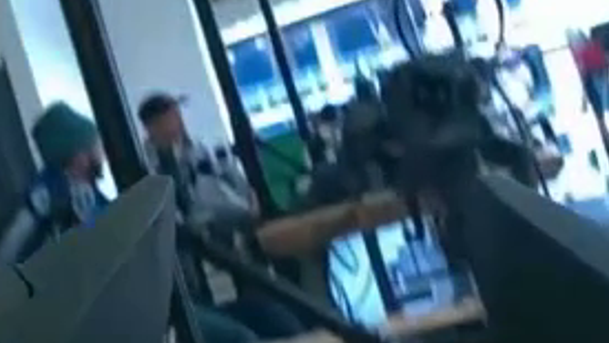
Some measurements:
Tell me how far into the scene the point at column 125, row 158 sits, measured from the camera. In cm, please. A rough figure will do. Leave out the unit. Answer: 76
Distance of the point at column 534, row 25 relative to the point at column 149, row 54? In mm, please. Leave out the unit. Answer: 1878
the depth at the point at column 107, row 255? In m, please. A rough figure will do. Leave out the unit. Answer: 0.08
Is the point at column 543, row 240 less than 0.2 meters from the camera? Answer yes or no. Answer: Yes.
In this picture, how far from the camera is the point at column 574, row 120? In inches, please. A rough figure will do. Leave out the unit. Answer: 127
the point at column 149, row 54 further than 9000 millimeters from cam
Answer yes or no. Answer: No.
